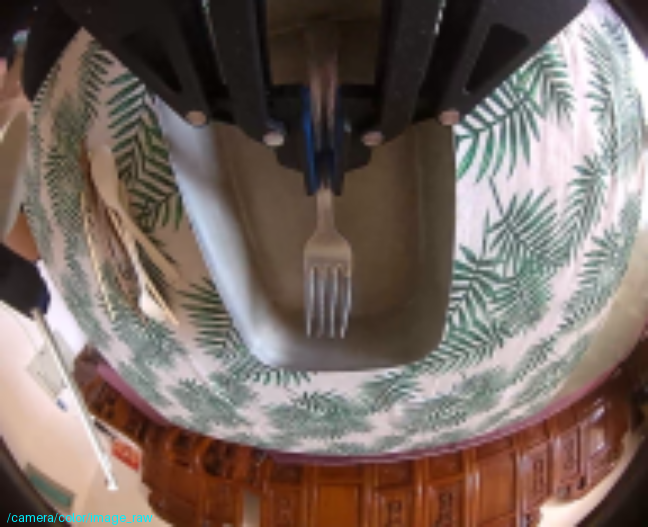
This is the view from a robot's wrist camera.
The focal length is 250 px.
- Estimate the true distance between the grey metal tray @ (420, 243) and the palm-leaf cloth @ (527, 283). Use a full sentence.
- The vector from the grey metal tray @ (420, 243) to the palm-leaf cloth @ (527, 283) has a length of 4.9 inches.
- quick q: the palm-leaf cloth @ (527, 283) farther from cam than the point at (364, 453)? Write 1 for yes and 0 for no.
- 0
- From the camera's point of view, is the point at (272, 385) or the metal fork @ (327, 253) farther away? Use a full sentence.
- Between the metal fork @ (327, 253) and the point at (272, 385), the more distant from the lens is the point at (272, 385).
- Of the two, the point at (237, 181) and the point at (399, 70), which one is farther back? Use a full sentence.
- Of the point at (237, 181) and the point at (399, 70), the one with the larger depth is the point at (237, 181).
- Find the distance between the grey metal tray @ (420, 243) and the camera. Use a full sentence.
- The picture puts the grey metal tray @ (420, 243) at a depth of 6.0 inches.
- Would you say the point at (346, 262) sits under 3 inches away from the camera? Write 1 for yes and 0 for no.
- 0
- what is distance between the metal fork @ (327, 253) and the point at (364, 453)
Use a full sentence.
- The segment joining the metal fork @ (327, 253) and the point at (364, 453) has a length of 19.0 inches.
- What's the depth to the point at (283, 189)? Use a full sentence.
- Looking through the camera, the point at (283, 189) is about 6.0 inches away.
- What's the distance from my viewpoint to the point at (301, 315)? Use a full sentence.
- In camera coordinates, the point at (301, 315) has a depth of 7.5 inches.
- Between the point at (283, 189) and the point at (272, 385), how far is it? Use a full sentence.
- Measured in 3D, the distance from the point at (272, 385) to the point at (283, 189) is 9.3 inches.
